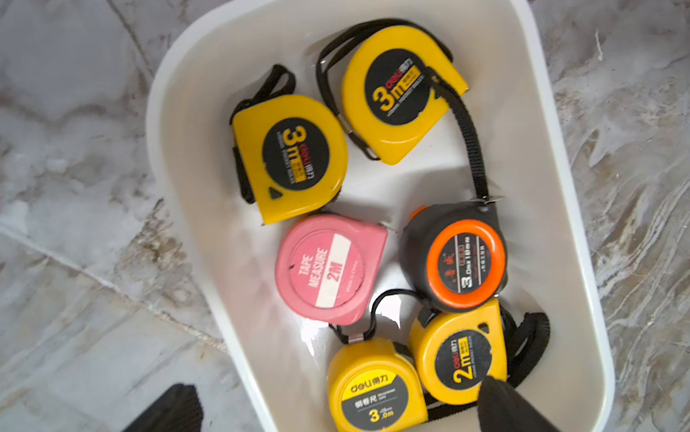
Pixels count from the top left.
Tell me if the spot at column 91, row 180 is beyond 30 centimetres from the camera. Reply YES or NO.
NO
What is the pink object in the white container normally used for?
It is a tape measure, used for measuring lengths.
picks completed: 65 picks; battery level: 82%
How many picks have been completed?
65 picks have been completed.
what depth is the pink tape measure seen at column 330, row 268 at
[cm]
Looks like 18.8 centimetres.
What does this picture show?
It shows several tape measures lying in a white plastic container on a marble-patterned surface.
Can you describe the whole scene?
A white plastic container with rounded corners sits on a grey and white marble-patterned surface. Inside it are six tape measures: four yellow ones, a pink one, and a black-and-orange one. Dark gripper fingers are visible at the bottom edge of the photo.
